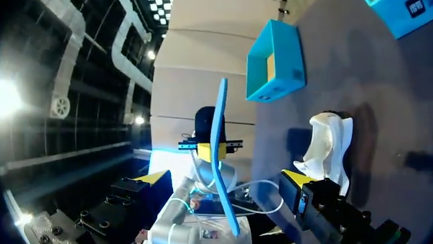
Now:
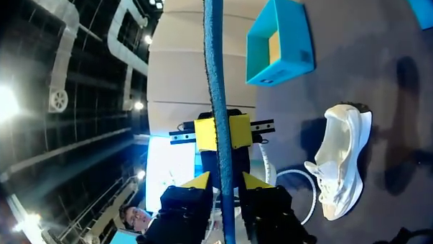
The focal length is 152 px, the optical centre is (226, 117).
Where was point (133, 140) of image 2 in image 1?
[133, 154]
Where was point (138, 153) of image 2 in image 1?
[137, 167]
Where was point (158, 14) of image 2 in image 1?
[161, 29]
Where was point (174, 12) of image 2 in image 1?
[181, 30]
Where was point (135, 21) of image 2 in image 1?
[139, 35]
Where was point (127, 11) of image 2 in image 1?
[132, 24]
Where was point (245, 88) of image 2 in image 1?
[246, 106]
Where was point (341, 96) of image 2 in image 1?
[326, 107]
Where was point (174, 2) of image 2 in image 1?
[181, 20]
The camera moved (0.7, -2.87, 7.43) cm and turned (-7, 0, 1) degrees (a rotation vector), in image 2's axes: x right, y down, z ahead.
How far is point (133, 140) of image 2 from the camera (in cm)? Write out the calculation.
In image 1: (133, 154)
Lens distortion: too large to triangulate
Depth by eye: about 550.9 cm
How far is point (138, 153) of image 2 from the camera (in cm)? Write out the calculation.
In image 1: (137, 167)
Lens distortion: too large to triangulate
Depth by eye: about 548.0 cm
